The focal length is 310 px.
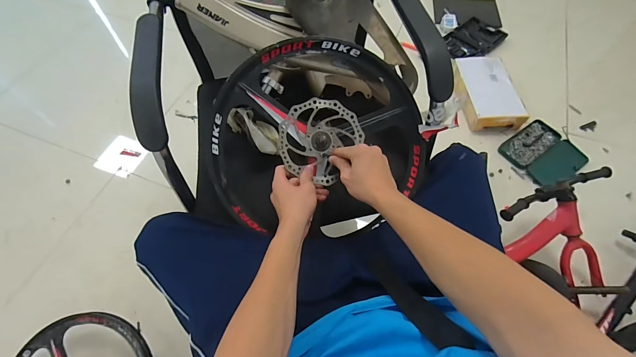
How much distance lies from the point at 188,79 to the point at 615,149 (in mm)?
1785

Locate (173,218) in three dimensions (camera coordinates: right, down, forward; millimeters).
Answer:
(-269, 74, 577)

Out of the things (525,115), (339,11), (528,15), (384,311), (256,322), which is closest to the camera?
(256,322)

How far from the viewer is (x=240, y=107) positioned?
0.612 metres

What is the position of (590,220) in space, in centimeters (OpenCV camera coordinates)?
(97.2, 14.8, 110.2)

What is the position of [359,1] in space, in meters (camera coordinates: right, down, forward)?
(0.086, -0.366, 0.640)

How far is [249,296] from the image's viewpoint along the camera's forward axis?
1.176 ft

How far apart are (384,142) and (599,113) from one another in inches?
48.48

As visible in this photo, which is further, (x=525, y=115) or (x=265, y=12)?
(x=525, y=115)

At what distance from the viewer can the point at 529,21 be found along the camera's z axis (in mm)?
1615

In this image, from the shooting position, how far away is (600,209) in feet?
3.521

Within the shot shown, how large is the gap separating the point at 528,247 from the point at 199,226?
34.37 inches

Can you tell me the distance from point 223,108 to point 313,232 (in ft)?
0.959

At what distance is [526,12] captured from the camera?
167.9 cm

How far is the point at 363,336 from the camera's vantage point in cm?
36.2

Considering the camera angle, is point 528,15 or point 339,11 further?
point 528,15

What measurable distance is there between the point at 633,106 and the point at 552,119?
0.353 meters

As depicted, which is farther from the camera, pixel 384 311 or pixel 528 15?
pixel 528 15

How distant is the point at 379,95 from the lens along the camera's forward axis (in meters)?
0.651

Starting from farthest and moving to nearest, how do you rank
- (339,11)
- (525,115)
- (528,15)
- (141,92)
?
(528,15)
(525,115)
(339,11)
(141,92)

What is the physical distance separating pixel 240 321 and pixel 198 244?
249 mm

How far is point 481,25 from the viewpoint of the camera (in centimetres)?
156.6

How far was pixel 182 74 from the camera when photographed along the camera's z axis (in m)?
1.335
